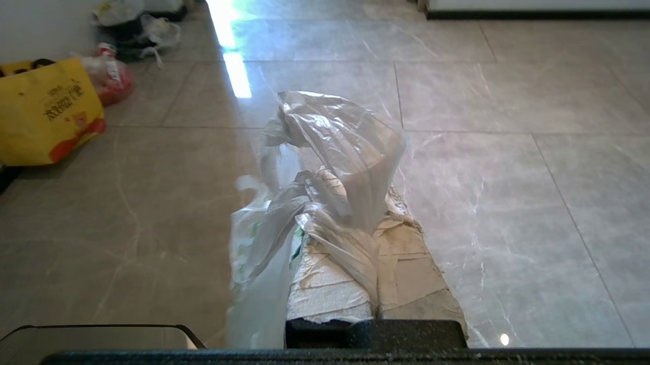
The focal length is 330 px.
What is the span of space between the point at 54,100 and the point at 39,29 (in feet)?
1.11

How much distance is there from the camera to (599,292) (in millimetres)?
716

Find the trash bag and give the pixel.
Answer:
[339, 137]

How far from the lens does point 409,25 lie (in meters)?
1.52

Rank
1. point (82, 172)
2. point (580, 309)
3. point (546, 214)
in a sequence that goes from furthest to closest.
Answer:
point (82, 172) > point (546, 214) > point (580, 309)

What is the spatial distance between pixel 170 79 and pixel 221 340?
1045mm

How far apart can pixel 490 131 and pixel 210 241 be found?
90.9 cm

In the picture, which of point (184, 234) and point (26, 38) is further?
point (26, 38)

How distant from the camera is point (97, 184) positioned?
956mm

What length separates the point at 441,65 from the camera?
130.1cm

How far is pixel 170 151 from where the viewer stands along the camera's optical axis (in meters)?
1.03

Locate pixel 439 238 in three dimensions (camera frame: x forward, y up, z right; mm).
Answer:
(811, -136, 282)

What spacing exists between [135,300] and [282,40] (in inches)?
46.44

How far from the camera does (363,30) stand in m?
1.50

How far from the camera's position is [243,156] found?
3.313ft

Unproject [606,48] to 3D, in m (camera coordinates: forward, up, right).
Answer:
(1.355, 0.565, 1.178)

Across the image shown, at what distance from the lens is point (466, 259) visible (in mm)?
773

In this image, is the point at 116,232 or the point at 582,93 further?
the point at 582,93
